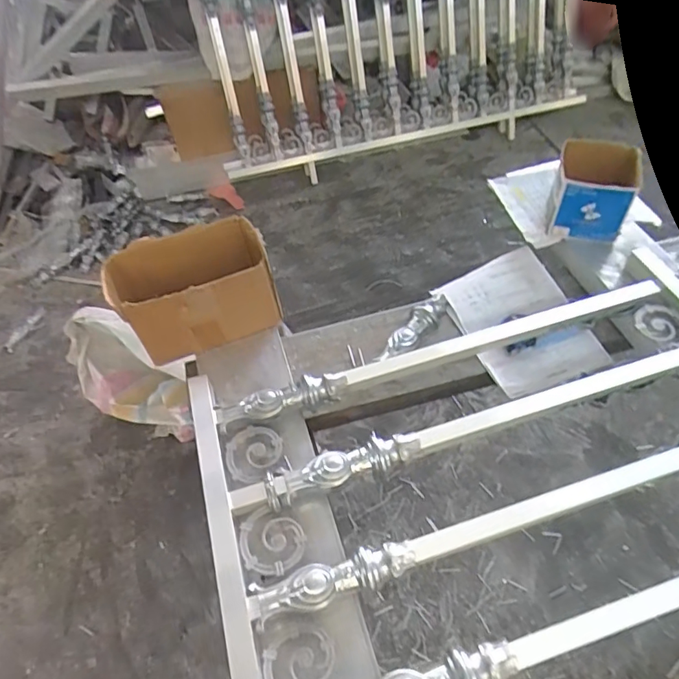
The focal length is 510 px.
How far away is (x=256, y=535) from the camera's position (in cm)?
67.3

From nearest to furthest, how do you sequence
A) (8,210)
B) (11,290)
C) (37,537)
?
(37,537)
(11,290)
(8,210)

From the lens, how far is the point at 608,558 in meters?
1.220

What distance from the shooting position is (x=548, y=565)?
1.216 m

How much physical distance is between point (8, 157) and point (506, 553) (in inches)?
99.27

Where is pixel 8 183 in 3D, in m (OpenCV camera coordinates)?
(-1.445, -0.681, 2.217)

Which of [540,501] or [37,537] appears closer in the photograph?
[540,501]

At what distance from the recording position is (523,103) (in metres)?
2.246

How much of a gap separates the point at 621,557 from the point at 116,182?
7.159 feet

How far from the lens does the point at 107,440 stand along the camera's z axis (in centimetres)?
149.3

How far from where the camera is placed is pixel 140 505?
4.580 ft

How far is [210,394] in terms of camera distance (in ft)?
2.651

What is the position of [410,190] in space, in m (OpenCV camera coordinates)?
(0.306, -0.641, 2.187)

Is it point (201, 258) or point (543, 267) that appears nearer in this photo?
point (201, 258)

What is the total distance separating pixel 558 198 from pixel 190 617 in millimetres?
1228

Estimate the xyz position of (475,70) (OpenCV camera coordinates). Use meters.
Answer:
(0.583, -1.148, 2.168)

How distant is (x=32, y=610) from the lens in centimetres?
123.5

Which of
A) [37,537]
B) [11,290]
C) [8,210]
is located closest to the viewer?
[37,537]

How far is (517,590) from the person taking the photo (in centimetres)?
119.1

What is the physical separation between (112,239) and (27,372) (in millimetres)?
640

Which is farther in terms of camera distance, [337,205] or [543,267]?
[337,205]

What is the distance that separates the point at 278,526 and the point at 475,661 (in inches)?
10.88

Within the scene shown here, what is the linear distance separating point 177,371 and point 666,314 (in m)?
1.021
